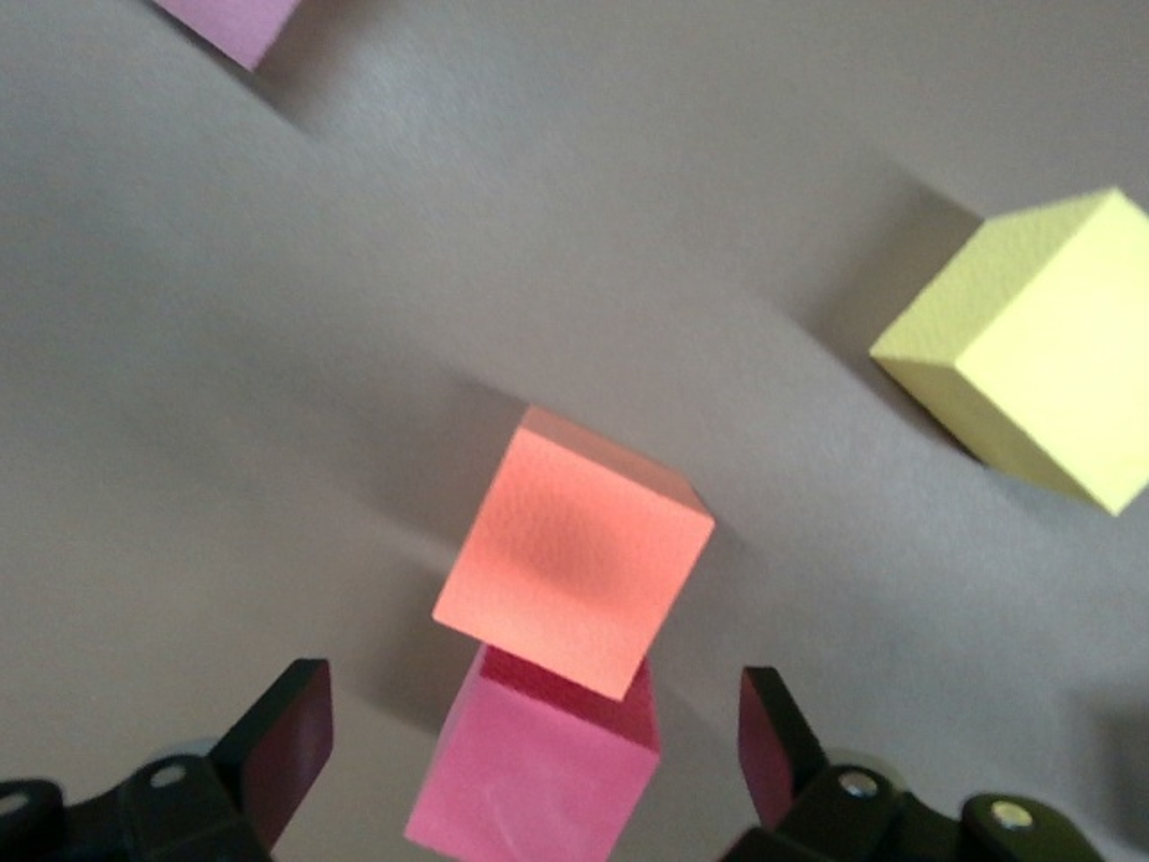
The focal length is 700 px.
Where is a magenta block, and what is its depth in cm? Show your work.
Pixel: (544, 764)
Edges: (436, 749), (652, 772)
Size in pixels = √((652 − 436)² + (772 − 749)²) = 217 px
Physical size ≈ 6.4 cm
Depth = focal length × physical size / size in pixels = 700 × 6.4 / 217 = 20.6 cm
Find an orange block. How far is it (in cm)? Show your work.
Pixel: (587, 537)
Edges: (480, 510), (671, 601)
Size in pixels = √((671 − 480)² + (601 − 510)²) = 212 px
Physical size ≈ 5.9 cm
Depth = focal length × physical size / size in pixels = 700 × 5.9 / 212 = 19.5 cm
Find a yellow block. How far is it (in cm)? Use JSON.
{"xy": [1024, 345], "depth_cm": 18.4}
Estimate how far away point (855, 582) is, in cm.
25.6
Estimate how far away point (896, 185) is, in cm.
23.4
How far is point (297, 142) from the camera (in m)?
0.233
